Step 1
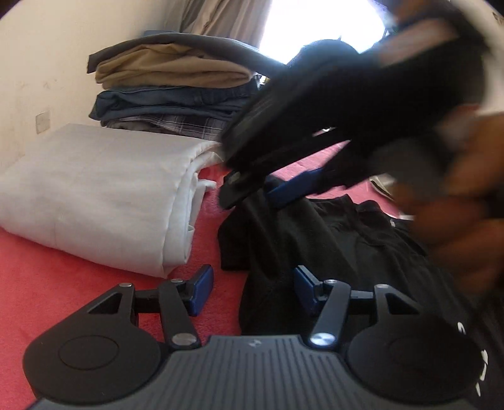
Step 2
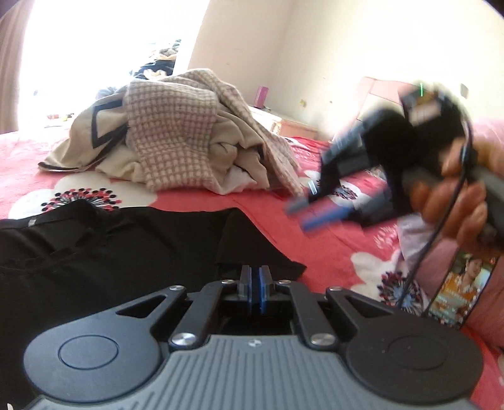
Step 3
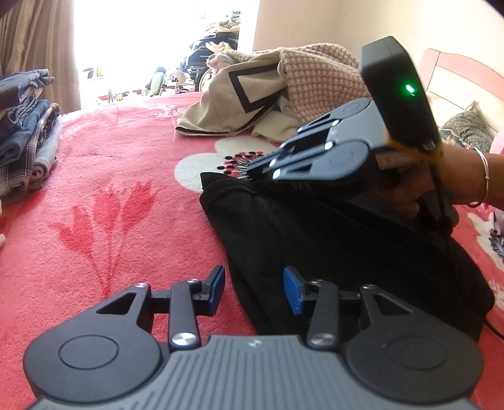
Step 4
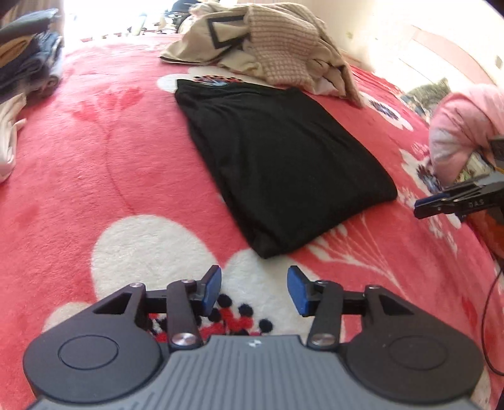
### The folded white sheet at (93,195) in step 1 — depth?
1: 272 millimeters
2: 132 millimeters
2: 132 millimeters

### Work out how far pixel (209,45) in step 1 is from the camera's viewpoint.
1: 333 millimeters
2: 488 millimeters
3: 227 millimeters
3: 227 millimeters

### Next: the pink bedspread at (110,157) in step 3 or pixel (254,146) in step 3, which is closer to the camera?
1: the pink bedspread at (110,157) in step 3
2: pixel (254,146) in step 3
1: the pink bedspread at (110,157) in step 3

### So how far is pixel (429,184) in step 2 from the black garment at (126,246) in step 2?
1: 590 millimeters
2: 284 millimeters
2: 284 millimeters

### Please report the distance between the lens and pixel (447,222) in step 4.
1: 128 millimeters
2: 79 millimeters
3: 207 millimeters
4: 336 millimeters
4: 336 millimeters

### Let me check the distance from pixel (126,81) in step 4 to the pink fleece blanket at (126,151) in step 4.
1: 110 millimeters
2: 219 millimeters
2: 219 millimeters

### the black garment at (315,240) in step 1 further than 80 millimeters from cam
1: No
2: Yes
2: Yes

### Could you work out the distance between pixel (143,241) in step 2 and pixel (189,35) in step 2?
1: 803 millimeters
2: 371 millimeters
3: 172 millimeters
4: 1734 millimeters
4: 1734 millimeters

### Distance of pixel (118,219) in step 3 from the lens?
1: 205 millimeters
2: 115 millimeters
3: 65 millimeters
1: 205 millimeters

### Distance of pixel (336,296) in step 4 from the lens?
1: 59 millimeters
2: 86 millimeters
2: 86 millimeters

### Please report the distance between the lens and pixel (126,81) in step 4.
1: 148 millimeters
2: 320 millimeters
2: 320 millimeters

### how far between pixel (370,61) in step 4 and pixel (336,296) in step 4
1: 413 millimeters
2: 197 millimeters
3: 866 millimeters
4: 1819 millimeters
4: 1819 millimeters

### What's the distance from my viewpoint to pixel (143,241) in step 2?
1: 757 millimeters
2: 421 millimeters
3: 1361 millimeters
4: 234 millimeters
4: 234 millimeters

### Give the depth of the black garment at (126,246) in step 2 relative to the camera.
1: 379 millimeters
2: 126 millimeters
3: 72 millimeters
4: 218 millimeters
4: 218 millimeters

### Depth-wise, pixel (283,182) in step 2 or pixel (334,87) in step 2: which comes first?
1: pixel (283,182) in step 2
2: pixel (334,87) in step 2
1: pixel (283,182) in step 2

